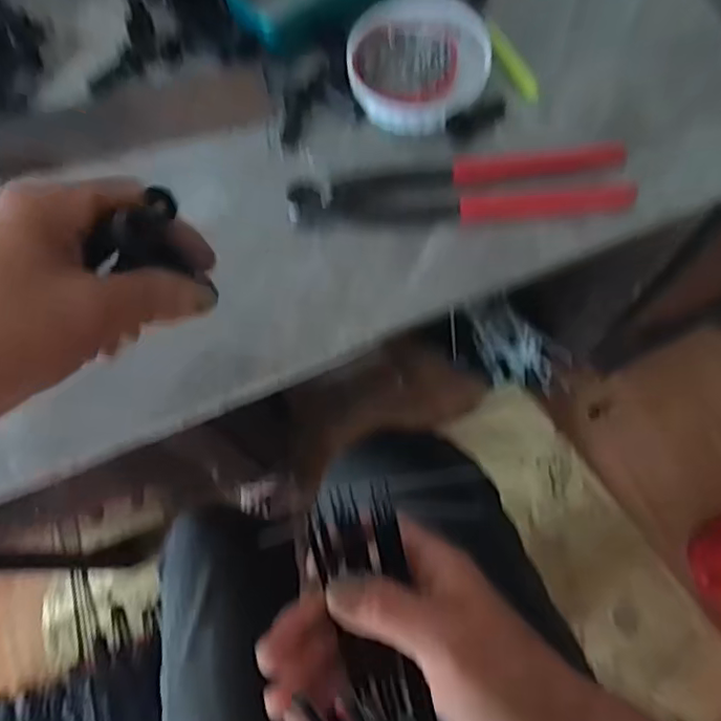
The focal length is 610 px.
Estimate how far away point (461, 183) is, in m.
0.352
